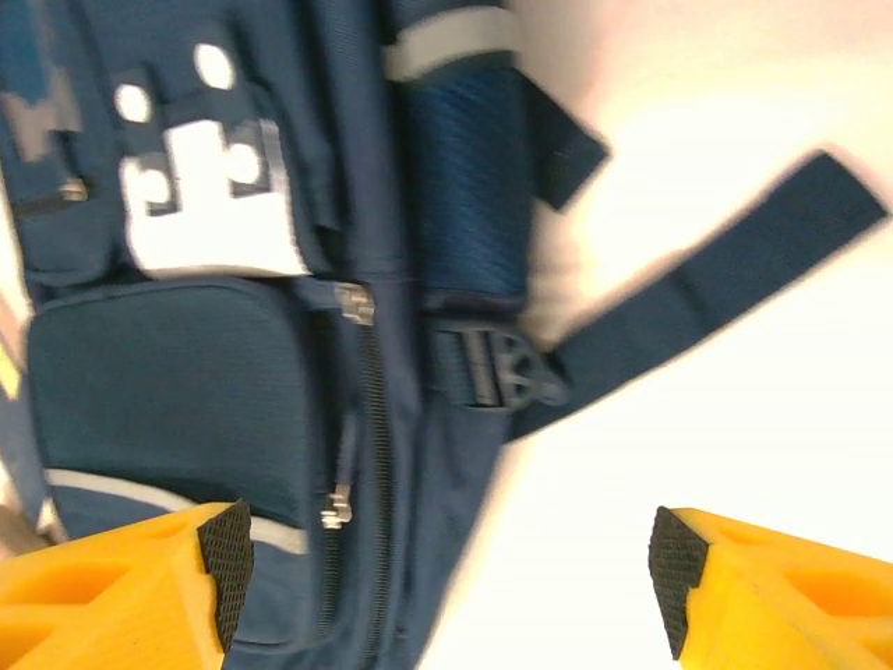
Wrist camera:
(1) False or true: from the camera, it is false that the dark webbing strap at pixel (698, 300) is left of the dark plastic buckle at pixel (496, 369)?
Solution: True.
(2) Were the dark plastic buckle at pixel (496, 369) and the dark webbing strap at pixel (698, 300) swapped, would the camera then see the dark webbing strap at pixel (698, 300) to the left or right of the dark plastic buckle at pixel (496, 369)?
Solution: Left.
